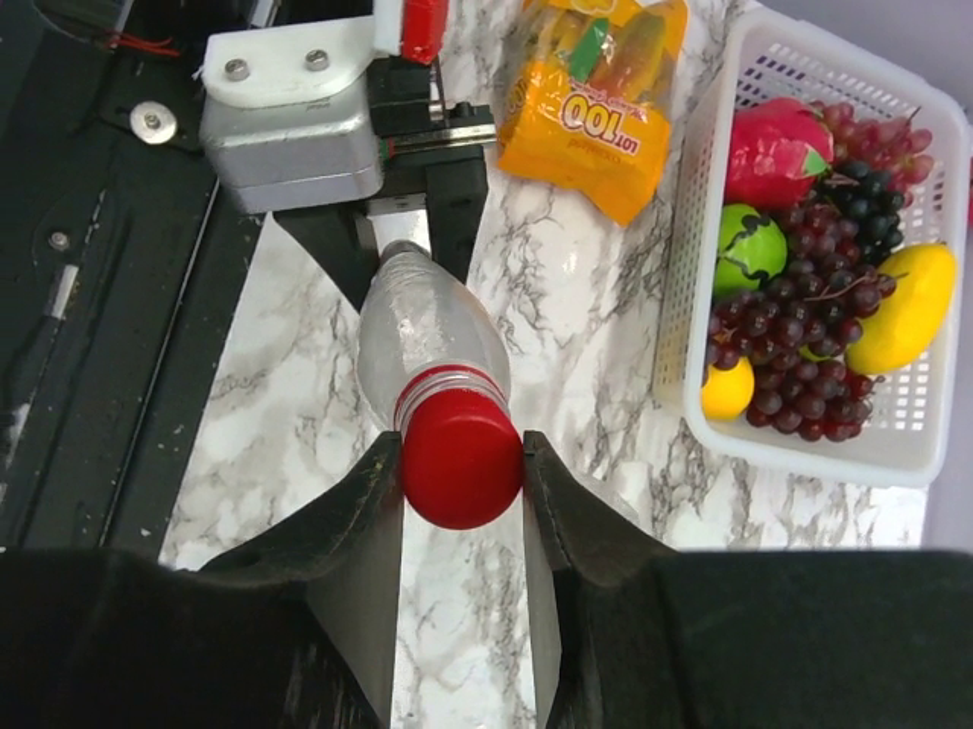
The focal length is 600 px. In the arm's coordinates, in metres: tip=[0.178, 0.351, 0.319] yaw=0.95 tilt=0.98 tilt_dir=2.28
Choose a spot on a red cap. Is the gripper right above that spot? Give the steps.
Red cap: at (464, 448)
Where the gripper would land: (466, 446)
Error right in the picture ≈ -0.003 m
Error up in the picture ≈ 0.000 m
Picture right, in the arm's axes = (cos(yaw), sin(yaw)) = (cos(0.95), sin(0.95)) = (0.582, 0.813)
Picture up, in the arm's axes = (-sin(yaw), cos(yaw)) = (-0.813, 0.582)
Move = error right × picture right + error up × picture up = -0.003 × (0.582, 0.813) + 0.000 × (-0.813, 0.582) = (-0.002, -0.002) m
New position = tip + move = (0.178, 0.351) + (-0.002, -0.002) = (0.176, 0.349) m
Length of the move = √((-0.002)² + (-0.002)²) = 0.003 m
Lined up (within 0.02 m)? 0.003 < 0.02, so yes
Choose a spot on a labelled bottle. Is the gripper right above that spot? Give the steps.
Labelled bottle: at (431, 365)
Where the gripper would land: (466, 446)
Error right in the picture ≈ -0.001 m
Error up in the picture ≈ 0.022 m
Picture right, in the arm's axes = (cos(yaw), sin(yaw)) = (cos(0.95), sin(0.95)) = (0.582, 0.813)
Picture up, in the arm's axes = (-sin(yaw), cos(yaw)) = (-0.813, 0.582)
Move = error right × picture right + error up × picture up = -0.001 × (0.582, 0.813) + 0.022 × (-0.813, 0.582) = (-0.018, 0.012) m
New position = tip + move = (0.178, 0.351) + (-0.018, 0.012) = (0.160, 0.363) m
Length of the move = √((-0.018)² + 0.012²) = 0.022 m
Lined up (within 0.02 m)? 0.022 ≥ 0.02, so no
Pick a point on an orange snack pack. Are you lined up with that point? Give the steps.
Orange snack pack: at (586, 128)
Where the gripper would land: (466, 446)
Error right in the picture ≈ 0.170 m
Error up in the picture ≈ 0.216 m
Picture right, in the arm's axes = (cos(yaw), sin(yaw)) = (cos(0.95), sin(0.95)) = (0.582, 0.813)
Picture up, in the arm's axes = (-sin(yaw), cos(yaw)) = (-0.813, 0.582)
Move = error right × picture right + error up × picture up = 0.170 × (0.582, 0.813) + 0.216 × (-0.813, 0.582) = (-0.077, 0.264) m
New position = tip + move = (0.178, 0.351) + (-0.077, 0.264) = (0.101, 0.615) m
Length of the move = √((-0.077)² + 0.264²) = 0.275 m
Lined up (within 0.02 m)? 0.275 ≥ 0.02, so no
